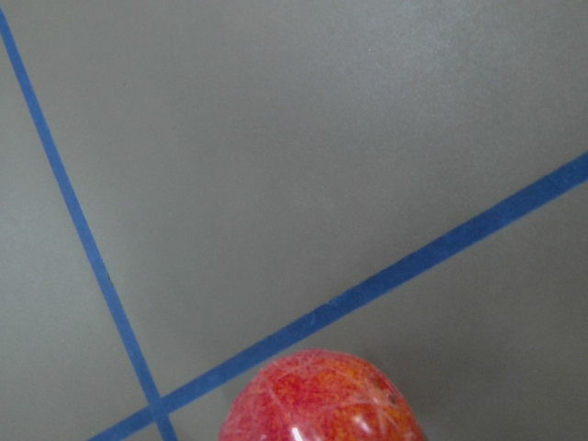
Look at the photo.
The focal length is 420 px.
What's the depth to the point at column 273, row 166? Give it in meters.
0.223 meters

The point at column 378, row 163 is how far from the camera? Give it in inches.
7.9 inches

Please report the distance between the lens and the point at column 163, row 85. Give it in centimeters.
25.5 centimeters

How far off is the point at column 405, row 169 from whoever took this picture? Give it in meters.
0.197 meters

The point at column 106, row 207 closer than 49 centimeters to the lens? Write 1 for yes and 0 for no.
1

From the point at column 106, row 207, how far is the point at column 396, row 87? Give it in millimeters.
187 millimeters

